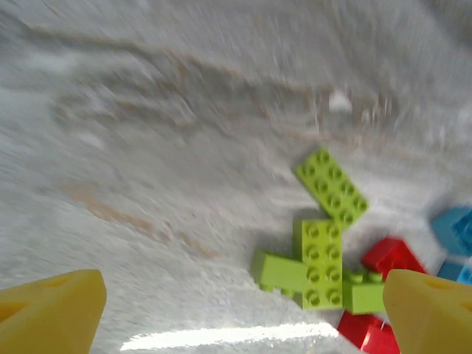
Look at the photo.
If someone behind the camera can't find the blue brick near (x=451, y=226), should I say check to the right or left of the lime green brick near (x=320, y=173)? right
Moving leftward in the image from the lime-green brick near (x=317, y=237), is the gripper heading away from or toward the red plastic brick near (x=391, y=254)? away from
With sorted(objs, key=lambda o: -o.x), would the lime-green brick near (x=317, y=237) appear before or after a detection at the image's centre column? before
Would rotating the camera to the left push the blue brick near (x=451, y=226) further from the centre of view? yes
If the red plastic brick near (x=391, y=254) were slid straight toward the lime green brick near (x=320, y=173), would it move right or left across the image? left
